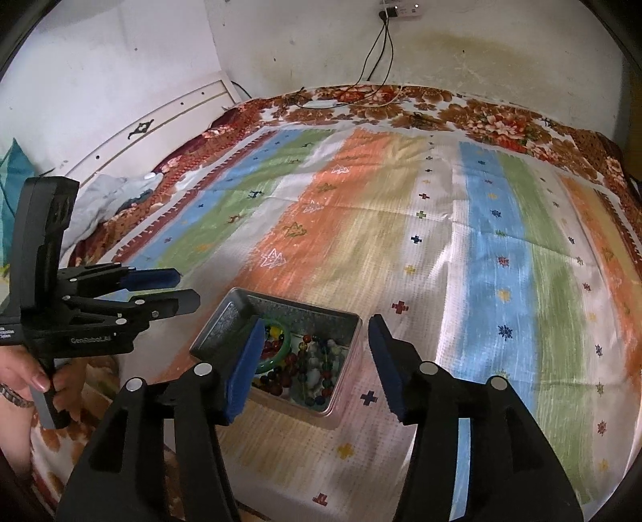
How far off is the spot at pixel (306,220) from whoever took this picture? about 41.6 centimeters
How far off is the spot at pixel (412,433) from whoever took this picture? about 17.1 centimeters
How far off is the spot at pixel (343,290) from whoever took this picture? about 30.6 centimeters
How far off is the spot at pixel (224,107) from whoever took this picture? about 106.2 centimeters
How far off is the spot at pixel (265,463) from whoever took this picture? about 17.1 centimeters
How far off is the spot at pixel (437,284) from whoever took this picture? about 28.5 centimeters
